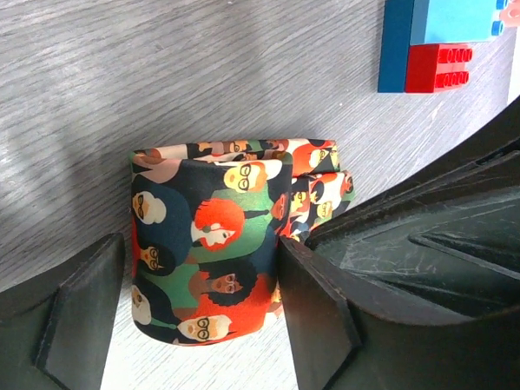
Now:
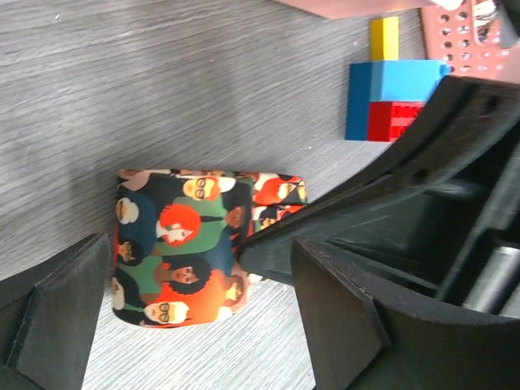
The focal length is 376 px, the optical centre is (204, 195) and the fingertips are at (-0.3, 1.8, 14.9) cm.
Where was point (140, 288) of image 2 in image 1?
[172, 302]
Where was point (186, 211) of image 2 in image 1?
[227, 207]
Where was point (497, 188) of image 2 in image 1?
out of view
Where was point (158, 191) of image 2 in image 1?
[191, 183]
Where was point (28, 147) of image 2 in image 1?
[6, 131]
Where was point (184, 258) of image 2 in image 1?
[226, 264]
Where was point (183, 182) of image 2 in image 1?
[224, 171]
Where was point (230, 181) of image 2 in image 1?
[277, 164]
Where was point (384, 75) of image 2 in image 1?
[429, 11]
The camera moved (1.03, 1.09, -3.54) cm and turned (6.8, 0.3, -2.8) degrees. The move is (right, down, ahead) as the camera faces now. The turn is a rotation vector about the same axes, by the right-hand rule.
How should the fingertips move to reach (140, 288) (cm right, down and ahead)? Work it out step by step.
Match in image 1: (172, 302)
Lens distortion: small
Without the rotation = (172, 302) rotated by (-6.8, -0.3, 2.8) degrees = (162, 350)
Disparity in y = 350 - 288 = 62 px
Pixels from centre = 350 - 195 = 155 px
Depth = (focal length * move down - pixels from centre * move ahead) / disparity = (376 * 1.09 - 155 * (-3.54)) / 62 = (409.84 - (-548.7)) / 62 = 958.54 / 62 = 15.5 cm
Right of the camera = (x - centre x) * depth / focal length = (140 - 204) * 15.5 / 376 = -2.6 cm
Down from the camera = (y - centre y) * depth / focal length = (288 - 195) * 15.5 / 376 = 3.8 cm
From the fingertips = (right, down, depth) - fingertips = (-2.6, 3.8, 15.5) - (-0.3, 1.8, 14.9) = (-2.3, 2.0, 0.6) cm
Between the fingers? maybe
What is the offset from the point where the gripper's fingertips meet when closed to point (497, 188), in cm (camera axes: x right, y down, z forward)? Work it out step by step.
Match in image 1: out of view, so can't triangulate
Estimated depth ≈ 12.9 cm
Right of the camera ≈ 10.2 cm
Down from the camera ≈ -0.2 cm
From the fingertips = (right, down, depth) - fingertips = (10.2, -0.2, 12.9) - (-0.3, 1.8, 14.9) = (10.5, -2.0, -2.0) cm
Between the fingers? no
